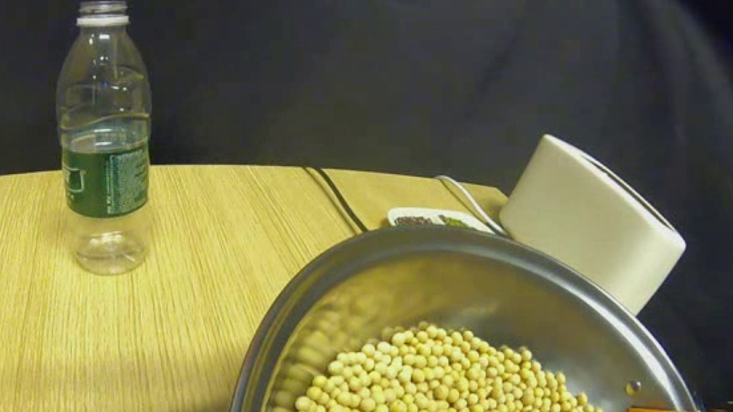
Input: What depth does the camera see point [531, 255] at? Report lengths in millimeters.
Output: 224
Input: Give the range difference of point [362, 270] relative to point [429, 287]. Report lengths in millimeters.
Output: -37
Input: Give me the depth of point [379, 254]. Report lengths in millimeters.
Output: 171
